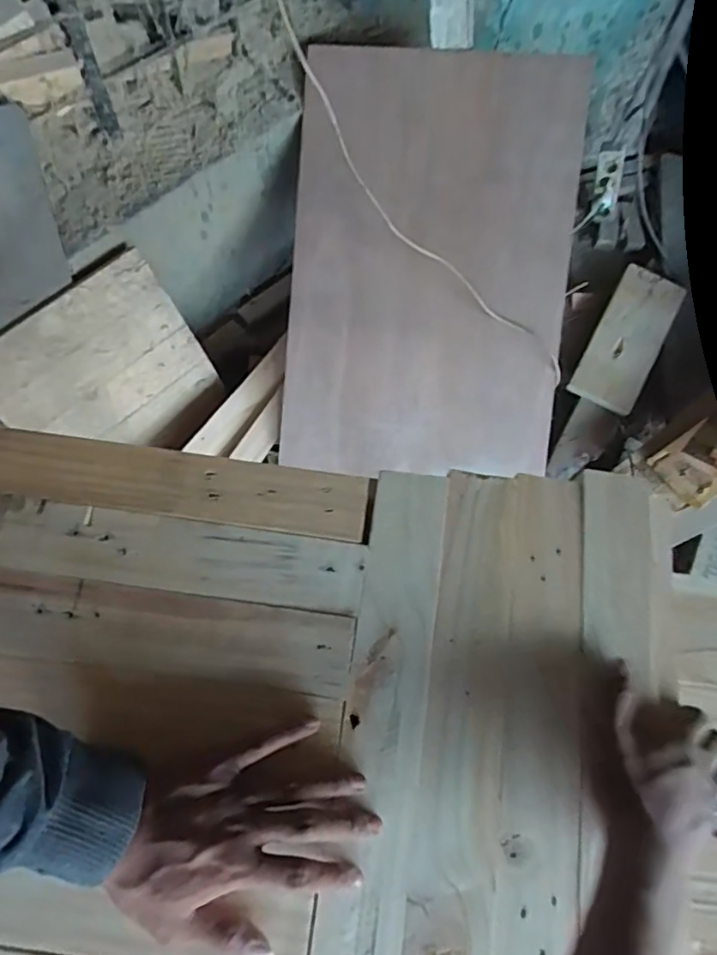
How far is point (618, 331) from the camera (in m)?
1.42
